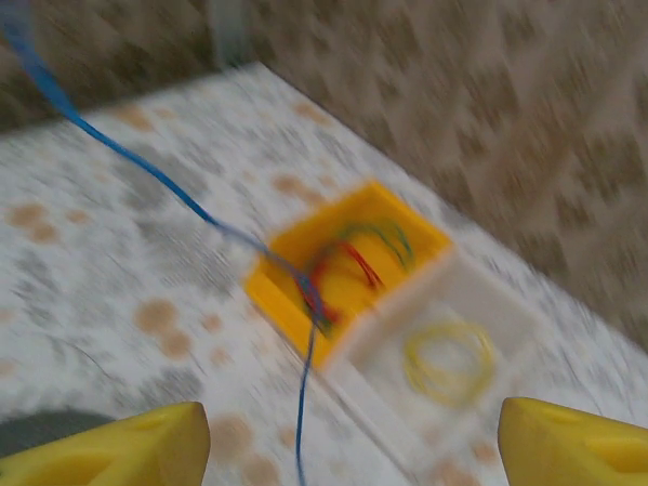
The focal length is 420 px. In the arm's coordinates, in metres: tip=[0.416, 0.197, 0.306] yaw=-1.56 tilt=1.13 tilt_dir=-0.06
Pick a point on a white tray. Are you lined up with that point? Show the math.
White tray: at (508, 304)
Spot straight below the gripper: below the picture
Error right in the picture ≈ 0.183 m
Error up in the picture ≈ 0.188 m
Picture right, in the arm's axes = (cos(yaw), sin(yaw)) = (cos(-1.56), sin(-1.56)) = (0.011, -1.000)
Picture up, in the arm's axes = (-sin(yaw), cos(yaw)) = (1.000, 0.011)
Move = error right × picture right + error up × picture up = 0.183 × (0.011, -1.000) + 0.188 × (1.000, 0.011) = (0.190, -0.181) m
New position = tip + move = (0.416, 0.197) + (0.190, -0.181) = (0.606, 0.016) m
Distance to move = √(0.190² + (-0.181)²) = 0.262 m
Lined up (within 0.02 m)? 0.262 ≥ 0.02, so no
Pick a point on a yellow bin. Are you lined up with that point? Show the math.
Yellow bin: at (368, 199)
Spot straight below the gripper: below the picture
Error right in the picture ≈ 0.053 m
Error up in the picture ≈ 0.318 m
Picture right, in the arm's axes = (cos(yaw), sin(yaw)) = (cos(-1.56), sin(-1.56)) = (0.011, -1.000)
Picture up, in the arm's axes = (-sin(yaw), cos(yaw)) = (1.000, 0.011)
Move = error right × picture right + error up × picture up = 0.053 × (0.011, -1.000) + 0.318 × (1.000, 0.011) = (0.319, -0.050) m
New position = tip + move = (0.416, 0.197) + (0.319, -0.050) = (0.735, 0.147) m
Distance to move = √(0.319² + (-0.050)²) = 0.323 m
Lined up (within 0.02 m)? 0.323 ≥ 0.02, so no
